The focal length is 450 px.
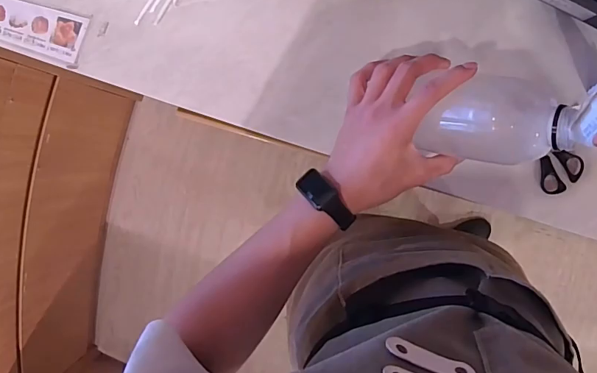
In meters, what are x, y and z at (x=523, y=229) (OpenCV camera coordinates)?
(0.746, 0.149, 1.382)

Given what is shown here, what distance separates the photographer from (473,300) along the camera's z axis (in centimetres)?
37.5

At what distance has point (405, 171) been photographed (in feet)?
1.32

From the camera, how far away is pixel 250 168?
144.3cm

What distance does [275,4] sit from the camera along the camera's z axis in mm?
522

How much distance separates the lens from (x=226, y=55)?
0.53 meters

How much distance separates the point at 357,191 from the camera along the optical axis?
1.329 ft

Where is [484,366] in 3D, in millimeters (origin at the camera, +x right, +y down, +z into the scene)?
(122, 128, 278)

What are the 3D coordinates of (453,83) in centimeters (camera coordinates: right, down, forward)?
(13.1, -9.0, 37.0)

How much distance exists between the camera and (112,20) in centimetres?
55.1

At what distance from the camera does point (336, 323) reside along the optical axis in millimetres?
422

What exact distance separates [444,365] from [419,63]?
10.47 inches

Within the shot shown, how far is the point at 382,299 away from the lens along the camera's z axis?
0.42 meters
